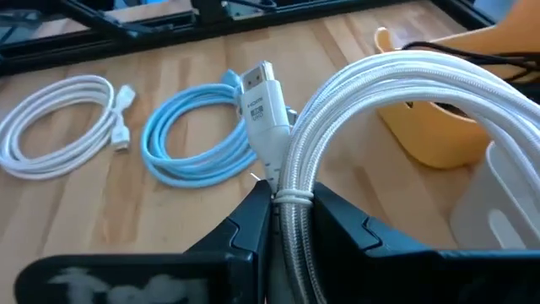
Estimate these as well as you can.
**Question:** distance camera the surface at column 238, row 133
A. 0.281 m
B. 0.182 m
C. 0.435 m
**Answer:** A

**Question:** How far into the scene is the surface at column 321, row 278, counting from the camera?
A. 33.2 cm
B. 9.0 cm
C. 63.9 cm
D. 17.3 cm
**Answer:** B

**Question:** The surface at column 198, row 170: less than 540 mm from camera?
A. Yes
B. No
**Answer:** A

